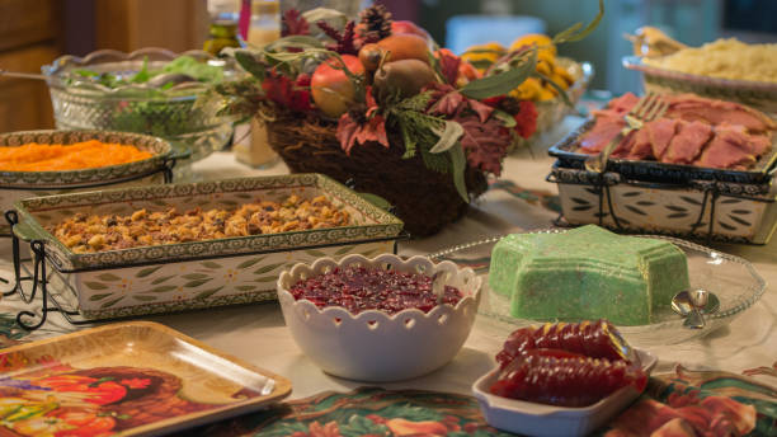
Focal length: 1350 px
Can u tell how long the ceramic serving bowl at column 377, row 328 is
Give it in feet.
0.5 feet.

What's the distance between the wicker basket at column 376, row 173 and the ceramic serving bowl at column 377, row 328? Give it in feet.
1.2 feet.

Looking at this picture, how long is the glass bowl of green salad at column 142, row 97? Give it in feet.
0.8 feet.

